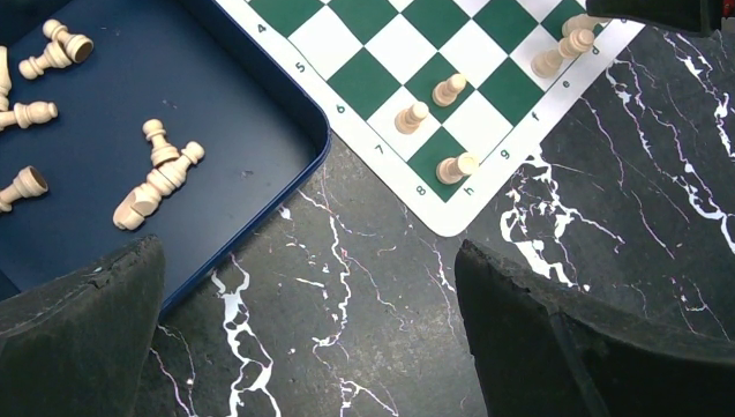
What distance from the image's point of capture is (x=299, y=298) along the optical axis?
30.1 centimetres

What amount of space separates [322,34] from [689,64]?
28.0 centimetres

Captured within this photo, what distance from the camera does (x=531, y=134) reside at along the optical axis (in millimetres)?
353

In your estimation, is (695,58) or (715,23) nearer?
(715,23)

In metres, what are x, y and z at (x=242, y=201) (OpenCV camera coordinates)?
(-0.076, -0.004, 0.297)

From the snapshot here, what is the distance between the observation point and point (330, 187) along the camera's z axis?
1.031ft

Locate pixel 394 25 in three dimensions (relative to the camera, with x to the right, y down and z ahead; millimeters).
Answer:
(17, -124, 338)

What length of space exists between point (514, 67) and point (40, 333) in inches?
13.42

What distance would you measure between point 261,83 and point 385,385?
0.20 metres

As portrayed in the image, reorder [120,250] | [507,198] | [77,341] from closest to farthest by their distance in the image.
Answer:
[77,341] < [120,250] < [507,198]

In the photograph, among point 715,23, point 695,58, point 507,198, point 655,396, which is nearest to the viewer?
point 655,396

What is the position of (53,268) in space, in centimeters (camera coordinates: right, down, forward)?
(-17.8, 3.4, 26.6)

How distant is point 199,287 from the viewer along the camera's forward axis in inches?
11.31

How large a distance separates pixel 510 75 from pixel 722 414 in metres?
0.32

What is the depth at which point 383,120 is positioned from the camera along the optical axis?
32.8cm

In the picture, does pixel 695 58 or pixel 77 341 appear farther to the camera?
pixel 695 58

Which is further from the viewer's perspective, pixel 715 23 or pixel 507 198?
pixel 507 198

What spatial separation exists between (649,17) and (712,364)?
12.04 inches

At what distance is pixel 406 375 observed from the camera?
0.31 metres

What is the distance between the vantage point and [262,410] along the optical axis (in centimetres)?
28.8

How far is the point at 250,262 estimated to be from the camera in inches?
11.67

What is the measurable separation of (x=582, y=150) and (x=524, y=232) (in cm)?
7.5

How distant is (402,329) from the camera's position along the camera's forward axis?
315 millimetres
